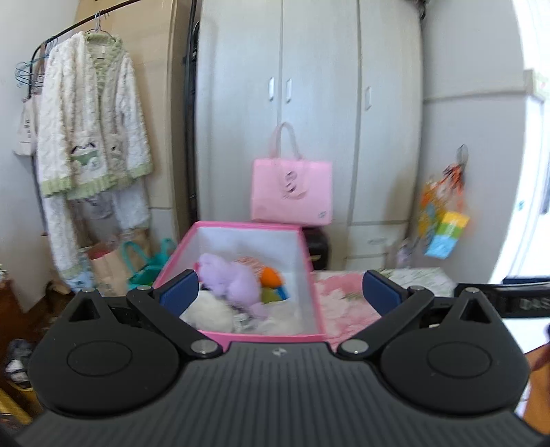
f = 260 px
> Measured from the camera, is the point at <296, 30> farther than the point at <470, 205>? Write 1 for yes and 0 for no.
1
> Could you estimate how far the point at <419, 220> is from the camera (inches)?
38.9
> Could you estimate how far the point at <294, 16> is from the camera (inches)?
34.0
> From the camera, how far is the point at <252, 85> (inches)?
38.0
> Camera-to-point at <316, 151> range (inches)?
42.6
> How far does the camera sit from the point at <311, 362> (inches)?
2.0
